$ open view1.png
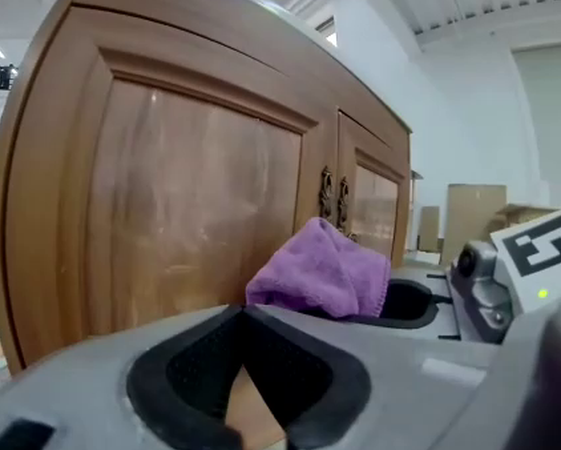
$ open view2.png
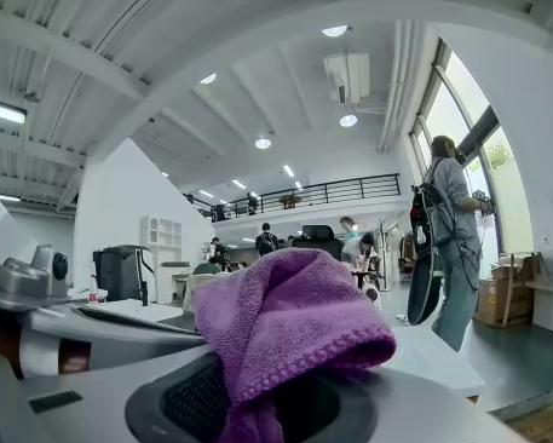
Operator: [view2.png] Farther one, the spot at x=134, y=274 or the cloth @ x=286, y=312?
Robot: The spot at x=134, y=274
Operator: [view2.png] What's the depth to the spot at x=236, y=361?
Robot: Around 6.8cm
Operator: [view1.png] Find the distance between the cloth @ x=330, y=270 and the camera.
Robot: Around 12.9cm
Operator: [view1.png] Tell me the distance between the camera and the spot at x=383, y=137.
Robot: Around 31.3cm
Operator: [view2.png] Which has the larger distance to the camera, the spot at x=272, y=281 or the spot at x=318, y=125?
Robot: The spot at x=318, y=125
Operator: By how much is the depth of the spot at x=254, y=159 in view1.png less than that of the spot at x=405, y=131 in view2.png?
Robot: 468.9cm
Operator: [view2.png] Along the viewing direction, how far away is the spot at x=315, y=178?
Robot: Around 678.9cm
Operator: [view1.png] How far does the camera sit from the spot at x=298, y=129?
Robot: Around 18.7cm
